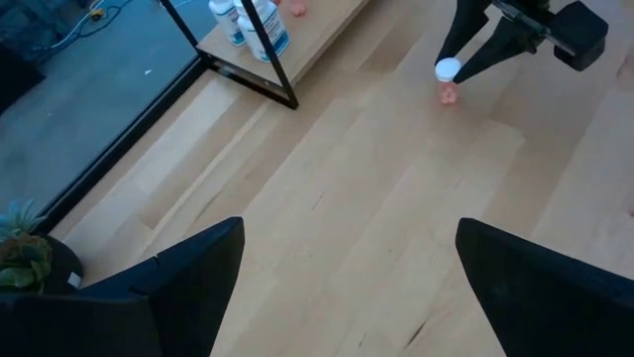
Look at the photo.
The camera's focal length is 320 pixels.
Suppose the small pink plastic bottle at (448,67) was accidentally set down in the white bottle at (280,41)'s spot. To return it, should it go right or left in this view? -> right
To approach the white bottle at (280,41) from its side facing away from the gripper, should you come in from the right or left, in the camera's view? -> left
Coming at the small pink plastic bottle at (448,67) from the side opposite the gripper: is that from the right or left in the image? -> right
